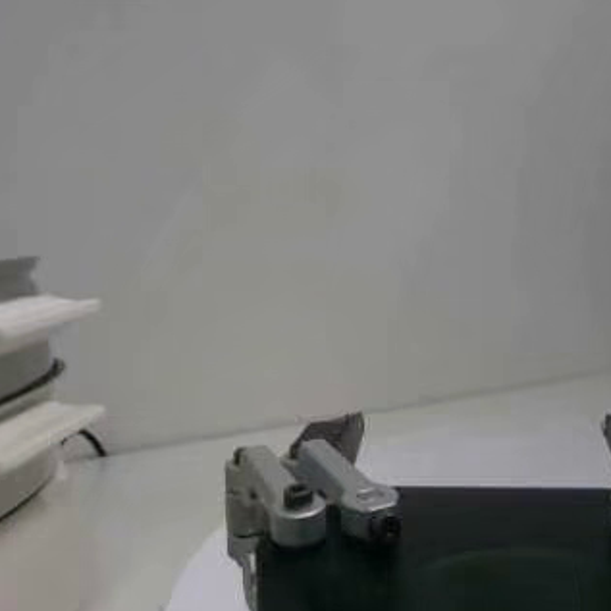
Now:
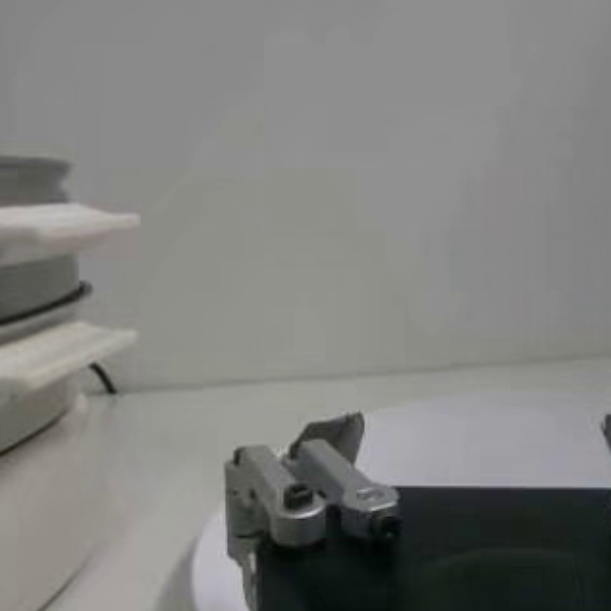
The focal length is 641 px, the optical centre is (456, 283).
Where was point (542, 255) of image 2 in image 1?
[501, 289]
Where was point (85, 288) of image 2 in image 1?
[59, 366]
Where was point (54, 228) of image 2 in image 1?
[18, 325]
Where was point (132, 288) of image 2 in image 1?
[114, 352]
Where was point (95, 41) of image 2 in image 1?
[64, 125]
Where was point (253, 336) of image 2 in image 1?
[233, 389]
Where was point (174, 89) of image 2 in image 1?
[141, 163]
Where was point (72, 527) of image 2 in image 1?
[56, 590]
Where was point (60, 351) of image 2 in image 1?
[33, 431]
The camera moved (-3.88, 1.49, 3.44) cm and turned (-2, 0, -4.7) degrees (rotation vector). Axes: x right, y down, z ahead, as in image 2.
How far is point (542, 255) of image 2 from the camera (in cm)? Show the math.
Same point in image 1: (501, 289)
Lens distortion: small
Without the rotation = (501, 289) rotated by (2, 0, 4.7) degrees = (501, 270)
Disparity in x = 501 − 542 = -41 px
Pixels from centre = 501 − 456 = 45 px
Depth = (focal length × move right − pixels from centre × move ahead) ÷ disparity = (641 × (-3.88) − 45 × 3.44) ÷ (-41) = (-2487.08 − 154.8) ÷ (-41) = -2641.88 ÷ (-41) = 64.4 cm
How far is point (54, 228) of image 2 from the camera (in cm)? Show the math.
Same point in image 1: (18, 325)
Lens distortion: small
Without the rotation = (18, 325) rotated by (2, 0, 4.7) degrees = (17, 267)
Disparity in y = 267 − 228 = 39 px
Pixels from centre = 267 − 283 = -16 px
Depth = (focal length × move down − pixels from centre × move ahead) ÷ disparity = (641 × 1.49 − (-16) × 3.44) ÷ 39 = (955.09 − (-55.04)) ÷ 39 = 1010.13 ÷ 39 = 25.9 cm
